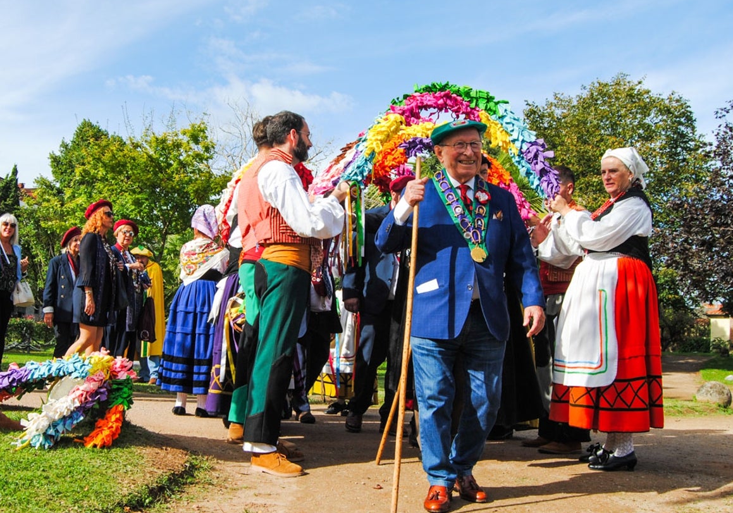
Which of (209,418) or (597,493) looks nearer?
(597,493)

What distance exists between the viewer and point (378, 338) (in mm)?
6825

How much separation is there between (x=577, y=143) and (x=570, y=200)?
24.3m

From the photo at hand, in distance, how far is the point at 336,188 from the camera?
16.2 ft

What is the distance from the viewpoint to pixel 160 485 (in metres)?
3.84

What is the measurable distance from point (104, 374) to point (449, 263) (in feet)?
7.71

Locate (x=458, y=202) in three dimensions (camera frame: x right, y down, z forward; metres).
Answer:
(0.53, -0.32, 4.17)

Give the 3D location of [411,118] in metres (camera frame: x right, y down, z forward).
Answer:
(0.39, -1.20, 6.21)

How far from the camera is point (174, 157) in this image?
69.4 feet

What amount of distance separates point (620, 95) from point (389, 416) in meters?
28.2

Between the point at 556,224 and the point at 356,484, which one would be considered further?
the point at 556,224

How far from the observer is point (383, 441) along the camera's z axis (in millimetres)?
4694

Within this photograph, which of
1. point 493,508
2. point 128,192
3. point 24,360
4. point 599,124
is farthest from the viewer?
point 599,124

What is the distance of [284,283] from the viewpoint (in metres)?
4.56

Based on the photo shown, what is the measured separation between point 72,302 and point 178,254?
13.3 meters

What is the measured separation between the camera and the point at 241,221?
491cm

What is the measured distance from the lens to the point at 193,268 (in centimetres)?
735

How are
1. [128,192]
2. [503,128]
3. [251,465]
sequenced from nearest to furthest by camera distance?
[251,465]
[503,128]
[128,192]

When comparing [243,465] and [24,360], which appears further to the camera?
[24,360]

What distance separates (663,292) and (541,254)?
2462 cm

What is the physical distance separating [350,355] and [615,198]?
14.4 feet

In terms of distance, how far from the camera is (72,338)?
341 inches

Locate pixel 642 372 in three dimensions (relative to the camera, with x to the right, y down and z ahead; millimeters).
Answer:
(1865, 785, 4814)
